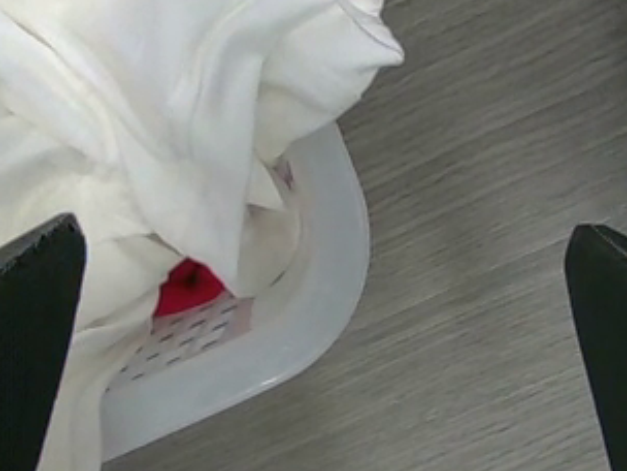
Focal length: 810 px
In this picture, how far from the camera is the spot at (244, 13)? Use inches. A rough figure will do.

In camera coordinates, the spot at (244, 13) has a depth of 7 in.

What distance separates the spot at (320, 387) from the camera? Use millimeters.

The z-distance from the camera to the spot at (320, 387) is 301 mm.

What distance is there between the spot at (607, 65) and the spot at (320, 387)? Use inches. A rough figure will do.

distance from the spot at (607, 65) to the spot at (320, 387) is roughly 6 in

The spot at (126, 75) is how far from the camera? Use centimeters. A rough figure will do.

Relative to the camera, the spot at (126, 75) sits at a depth of 19 cm.

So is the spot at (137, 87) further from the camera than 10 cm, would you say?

Yes.

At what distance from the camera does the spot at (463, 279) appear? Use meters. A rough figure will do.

The depth of the spot at (463, 279) is 0.29 m.

